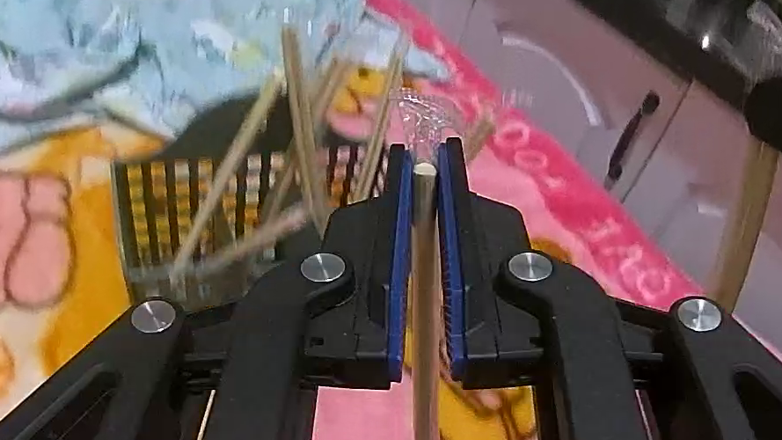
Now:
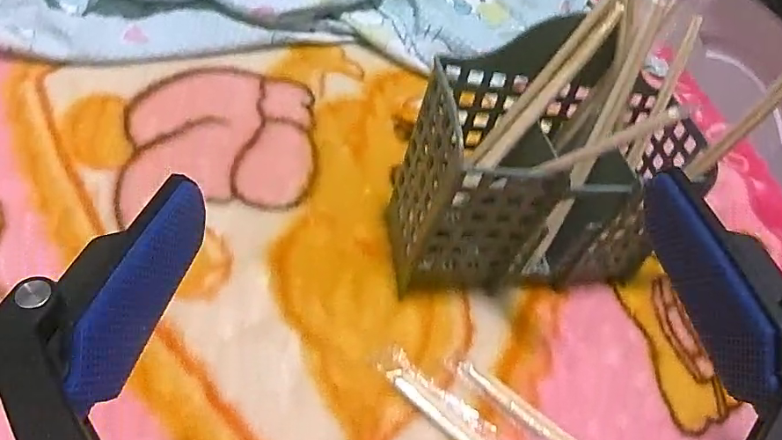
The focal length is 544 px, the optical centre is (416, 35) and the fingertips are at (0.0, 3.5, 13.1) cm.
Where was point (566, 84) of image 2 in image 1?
[249, 158]
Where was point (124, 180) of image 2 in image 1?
out of view
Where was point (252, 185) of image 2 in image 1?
[21, 286]
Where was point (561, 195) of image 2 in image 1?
[244, 283]
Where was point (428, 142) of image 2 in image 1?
[127, 243]
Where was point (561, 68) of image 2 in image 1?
[238, 145]
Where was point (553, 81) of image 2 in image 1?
[229, 161]
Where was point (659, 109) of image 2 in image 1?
[372, 155]
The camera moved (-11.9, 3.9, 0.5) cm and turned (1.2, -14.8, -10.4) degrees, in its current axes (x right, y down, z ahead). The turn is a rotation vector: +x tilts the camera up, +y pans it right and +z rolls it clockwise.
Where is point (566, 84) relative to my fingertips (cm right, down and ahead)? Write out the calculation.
In image 1: (249, 158)
Lens distortion: too large to triangulate
Depth ≈ 29.7 cm
Right of the camera ≈ 8.5 cm
Down from the camera ≈ 2.8 cm
From the fingertips = (right, down, depth) - fingertips = (8.5, 2.8, 29.7) - (0.0, 3.5, 13.1) = (8.5, -0.7, 16.6) cm
Between the fingers? no
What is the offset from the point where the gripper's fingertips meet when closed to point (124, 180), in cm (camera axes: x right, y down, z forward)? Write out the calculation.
In image 1: out of view, so can't triangulate
Depth ≈ 29.5 cm
Right of the camera ≈ -18.2 cm
Down from the camera ≈ 9.0 cm
From the fingertips = (right, down, depth) - fingertips = (-18.2, 9.0, 29.5) - (0.0, 3.5, 13.1) = (-18.2, 5.5, 16.4) cm
Between the fingers? no
